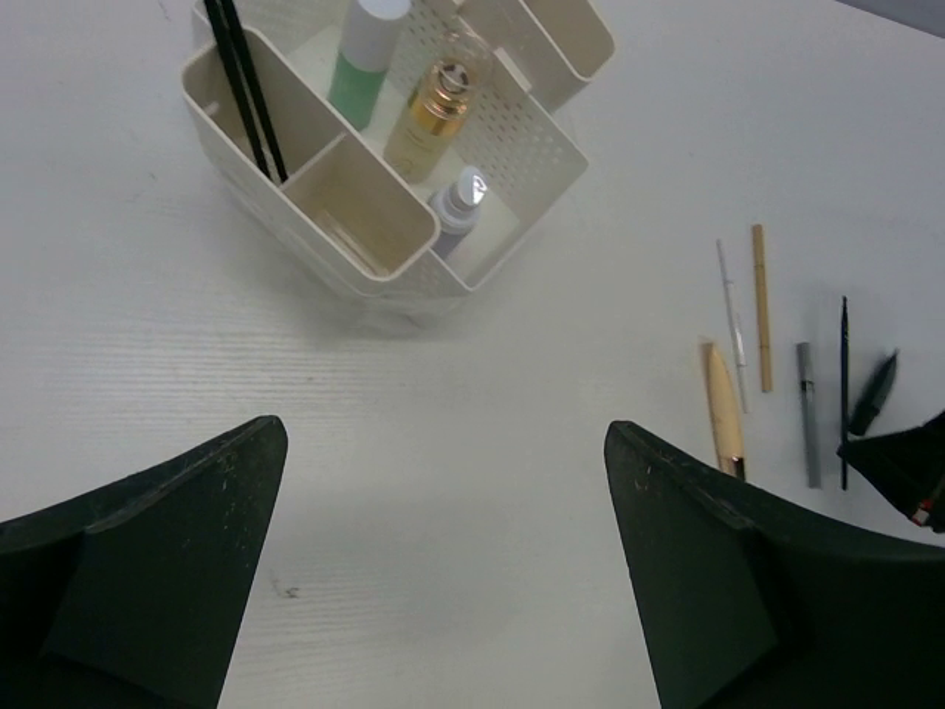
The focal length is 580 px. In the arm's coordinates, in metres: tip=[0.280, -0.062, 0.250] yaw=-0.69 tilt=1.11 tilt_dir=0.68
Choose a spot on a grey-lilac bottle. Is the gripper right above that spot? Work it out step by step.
Grey-lilac bottle: at (459, 209)
Going straight down, the gripper lands at: (317, 455)
Gap right in the picture ~ 0.054 m
Gap up in the picture ~ 0.130 m
Picture right, in the arm's axes = (cos(yaw), sin(yaw)) = (cos(-0.69), sin(-0.69)) = (0.771, -0.637)
Picture up, in the arm's axes = (-sin(yaw), cos(yaw)) = (0.637, 0.771)
Move = gap right * picture right + gap up * picture up = 0.054 * (0.771, -0.637) + 0.130 * (0.637, 0.771) = (0.124, 0.066) m
New position = tip + move = (0.280, -0.062) + (0.124, 0.066) = (0.404, 0.004) m
Length of the move = sqrt(0.124**2 + 0.066**2) = 0.140 m
Lined up (within 0.02 m)? 0.140 >= 0.02, so no
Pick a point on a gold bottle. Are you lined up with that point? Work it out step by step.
Gold bottle: at (424, 118)
Going straight down, the gripper lands at: (317, 455)
Gap right in the picture ~ 0.039 m
Gap up in the picture ~ 0.192 m
Picture right, in the arm's axes = (cos(yaw), sin(yaw)) = (cos(-0.69), sin(-0.69)) = (0.771, -0.637)
Picture up, in the arm's axes = (-sin(yaw), cos(yaw)) = (0.637, 0.771)
Move = gap right * picture right + gap up * picture up = 0.039 * (0.771, -0.637) + 0.192 * (0.637, 0.771) = (0.152, 0.123) m
New position = tip + move = (0.280, -0.062) + (0.152, 0.123) = (0.432, 0.061) m
Length of the move = sqrt(0.152**2 + 0.123**2) = 0.196 m
Lined up (within 0.02 m)? 0.196 >= 0.02, so no
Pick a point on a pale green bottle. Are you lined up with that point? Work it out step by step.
Pale green bottle: at (361, 67)
Going straight down, the gripper lands at: (317, 455)
Gap right in the picture ~ 0.001 m
Gap up in the picture ~ 0.217 m
Picture right, in the arm's axes = (cos(yaw), sin(yaw)) = (cos(-0.69), sin(-0.69)) = (0.771, -0.637)
Picture up, in the arm's axes = (-sin(yaw), cos(yaw)) = (0.637, 0.771)
Move = gap right * picture right + gap up * picture up = 0.001 * (0.771, -0.637) + 0.217 * (0.637, 0.771) = (0.139, 0.167) m
New position = tip + move = (0.280, -0.062) + (0.139, 0.167) = (0.419, 0.105) m
Length of the move = sqrt(0.139**2 + 0.167**2) = 0.217 m
Lined up (within 0.02 m)? 0.217 >= 0.02, so no
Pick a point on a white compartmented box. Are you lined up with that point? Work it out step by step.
White compartmented box: at (532, 148)
Going straight down, the gripper lands at: (317, 455)
Gap right in the picture ~ 0.112 m
Gap up in the picture ~ 0.192 m
Picture right, in the arm's axes = (cos(yaw), sin(yaw)) = (cos(-0.69), sin(-0.69)) = (0.771, -0.637)
Picture up, in the arm's axes = (-sin(yaw), cos(yaw)) = (0.637, 0.771)
Move = gap right * picture right + gap up * picture up = 0.112 * (0.771, -0.637) + 0.192 * (0.637, 0.771) = (0.209, 0.077) m
New position = tip + move = (0.280, -0.062) + (0.209, 0.077) = (0.489, 0.015) m
Length of the move = sqrt(0.209**2 + 0.077**2) = 0.223 m
Lined up (within 0.02 m)? 0.223 >= 0.02, so no
